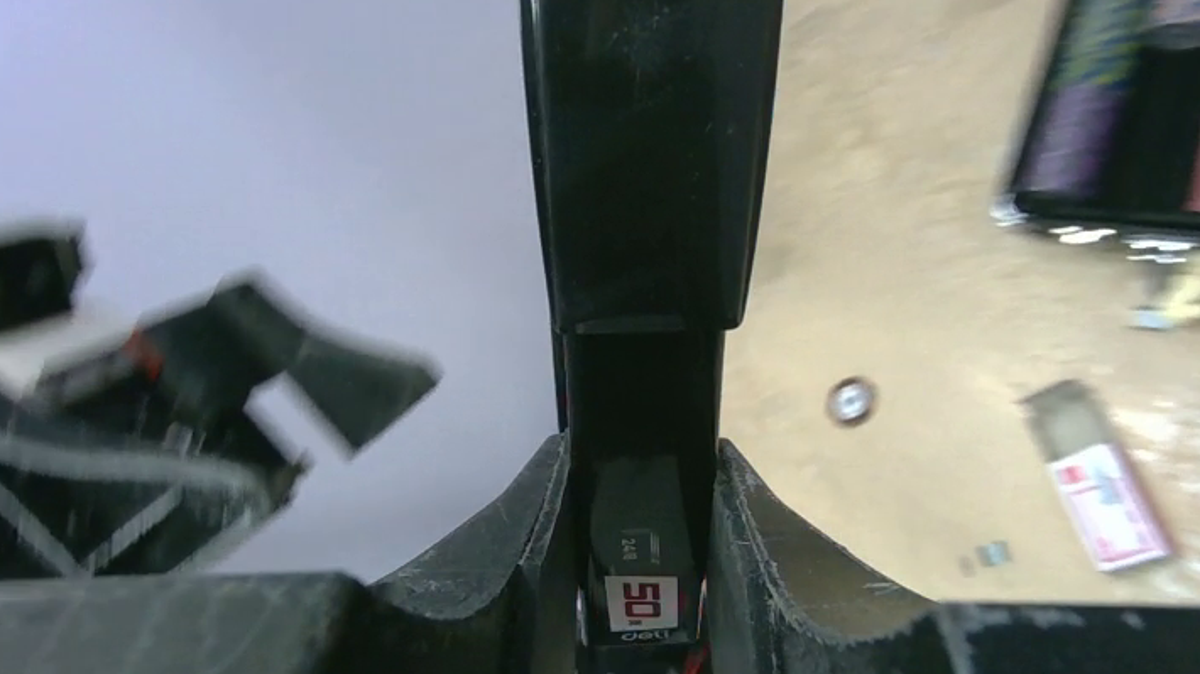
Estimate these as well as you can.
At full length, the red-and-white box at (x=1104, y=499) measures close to 3 inches.
